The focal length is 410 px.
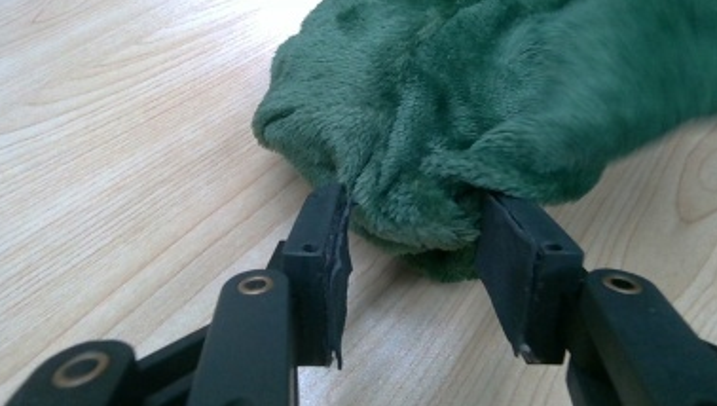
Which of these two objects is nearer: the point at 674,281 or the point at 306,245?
the point at 306,245

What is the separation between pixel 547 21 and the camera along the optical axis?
10.2 cm

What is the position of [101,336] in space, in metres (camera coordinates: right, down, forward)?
(-0.083, 0.043, 0.136)

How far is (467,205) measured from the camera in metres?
0.092

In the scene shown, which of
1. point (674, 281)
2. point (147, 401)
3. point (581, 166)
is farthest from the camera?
point (674, 281)

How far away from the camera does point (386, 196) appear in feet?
0.301

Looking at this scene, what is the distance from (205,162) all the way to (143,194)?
26 millimetres

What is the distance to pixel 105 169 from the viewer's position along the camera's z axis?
166mm

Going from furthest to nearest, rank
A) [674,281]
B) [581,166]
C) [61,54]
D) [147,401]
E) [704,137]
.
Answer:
[61,54], [704,137], [674,281], [581,166], [147,401]

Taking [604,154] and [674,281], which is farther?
[674,281]

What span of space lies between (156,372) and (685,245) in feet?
0.555

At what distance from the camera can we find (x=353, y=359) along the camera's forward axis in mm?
130

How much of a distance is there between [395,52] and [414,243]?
0.047m

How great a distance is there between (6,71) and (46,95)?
2.8cm

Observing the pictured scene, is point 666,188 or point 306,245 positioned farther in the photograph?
point 666,188

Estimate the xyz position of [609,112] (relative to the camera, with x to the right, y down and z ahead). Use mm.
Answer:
(57, -20, 91)

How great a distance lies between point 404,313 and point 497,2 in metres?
0.097

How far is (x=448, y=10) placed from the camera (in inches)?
4.38

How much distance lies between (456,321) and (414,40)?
88 mm

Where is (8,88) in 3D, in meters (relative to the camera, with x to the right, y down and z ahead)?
(-0.156, -0.051, 0.187)

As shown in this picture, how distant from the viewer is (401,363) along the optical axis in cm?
12.9

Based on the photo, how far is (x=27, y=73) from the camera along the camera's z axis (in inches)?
7.54

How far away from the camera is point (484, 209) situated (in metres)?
0.092
